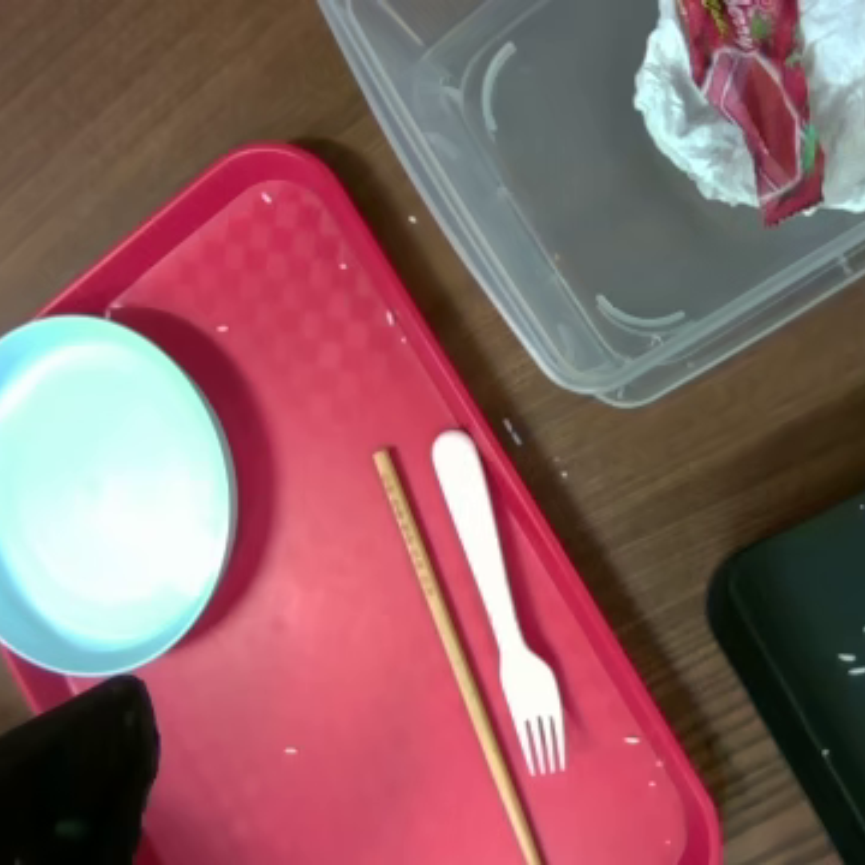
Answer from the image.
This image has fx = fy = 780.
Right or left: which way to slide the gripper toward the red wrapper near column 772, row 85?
For the red wrapper near column 772, row 85, it's right.
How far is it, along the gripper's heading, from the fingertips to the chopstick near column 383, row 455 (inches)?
Approximately 10.3in.
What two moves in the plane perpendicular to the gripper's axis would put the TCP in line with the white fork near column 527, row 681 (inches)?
The in-plane displacement from the gripper axis to the white fork near column 527, row 681 amounts to 0.1in left and 7.1in down.
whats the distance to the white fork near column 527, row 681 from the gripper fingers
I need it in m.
Approximately 0.273m.
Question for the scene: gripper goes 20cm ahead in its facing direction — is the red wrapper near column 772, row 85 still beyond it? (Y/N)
Y
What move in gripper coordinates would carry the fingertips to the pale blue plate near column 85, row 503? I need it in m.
Move the gripper 0.240m left, 0.137m down and 0.288m forward.
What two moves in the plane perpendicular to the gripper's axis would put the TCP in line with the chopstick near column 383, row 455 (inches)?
To line the gripper up with the chopstick near column 383, row 455 in its own frame, it should move 2.8in left and 3.7in down.
